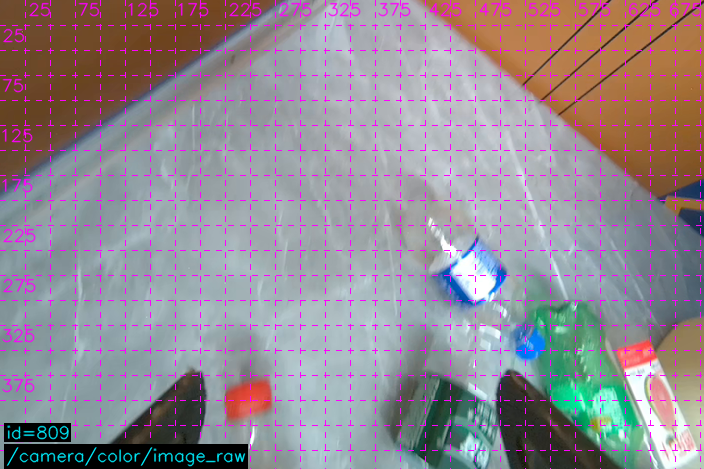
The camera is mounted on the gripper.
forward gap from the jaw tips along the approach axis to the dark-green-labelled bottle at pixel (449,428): 8 centimeters.
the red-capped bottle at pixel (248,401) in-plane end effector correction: Left: 6 centimeters / down: 12 centimeters.
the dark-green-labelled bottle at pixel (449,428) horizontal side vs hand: Right.
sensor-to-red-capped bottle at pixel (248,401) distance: 21 centimeters.
